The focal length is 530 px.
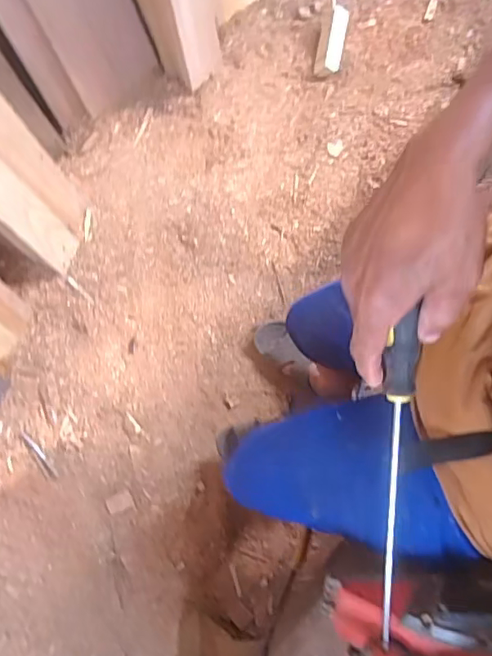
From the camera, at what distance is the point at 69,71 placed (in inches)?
51.75

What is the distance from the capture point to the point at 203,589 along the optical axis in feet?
3.475

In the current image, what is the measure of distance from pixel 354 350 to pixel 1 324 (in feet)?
3.244

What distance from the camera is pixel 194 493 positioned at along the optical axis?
1156 millimetres

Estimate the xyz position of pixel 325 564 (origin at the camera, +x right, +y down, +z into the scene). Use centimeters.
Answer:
(9.9, 30.7, 64.6)

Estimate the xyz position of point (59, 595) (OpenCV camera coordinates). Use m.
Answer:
(-0.399, 0.580, 1.058)

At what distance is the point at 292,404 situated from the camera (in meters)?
1.220

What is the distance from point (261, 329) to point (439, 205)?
0.919m

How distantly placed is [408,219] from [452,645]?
37.0cm

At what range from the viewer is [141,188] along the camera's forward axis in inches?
52.43

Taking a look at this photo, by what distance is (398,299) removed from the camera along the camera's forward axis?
0.346 m

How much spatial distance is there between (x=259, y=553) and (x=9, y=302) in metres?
0.787

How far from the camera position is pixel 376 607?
473 mm

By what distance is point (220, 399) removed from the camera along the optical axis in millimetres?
1223

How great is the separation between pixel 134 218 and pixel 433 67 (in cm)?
89.0

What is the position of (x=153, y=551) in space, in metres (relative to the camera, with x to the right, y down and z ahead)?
(-0.205, 0.498, 1.103)

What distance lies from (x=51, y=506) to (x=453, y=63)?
150.8 centimetres

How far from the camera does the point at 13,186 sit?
109.7cm
